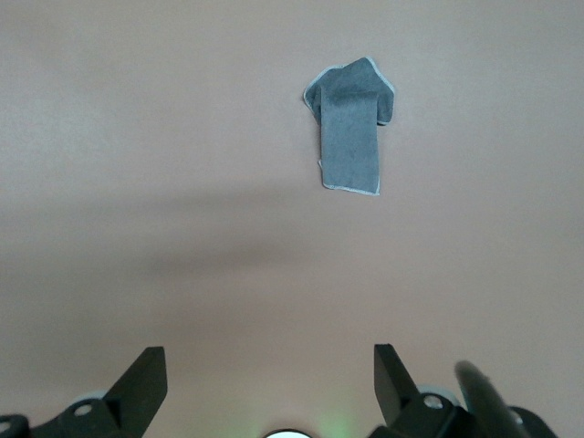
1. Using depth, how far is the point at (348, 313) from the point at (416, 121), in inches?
approx. 13.9 inches
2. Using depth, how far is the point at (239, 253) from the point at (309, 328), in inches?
approx. 7.5 inches
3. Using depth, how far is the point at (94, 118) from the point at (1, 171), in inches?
approx. 7.6 inches
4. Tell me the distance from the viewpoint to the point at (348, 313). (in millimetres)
approx. 646 millimetres
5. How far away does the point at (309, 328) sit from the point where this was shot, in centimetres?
approx. 65.4 centimetres
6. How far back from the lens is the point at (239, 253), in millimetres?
approx. 626 millimetres
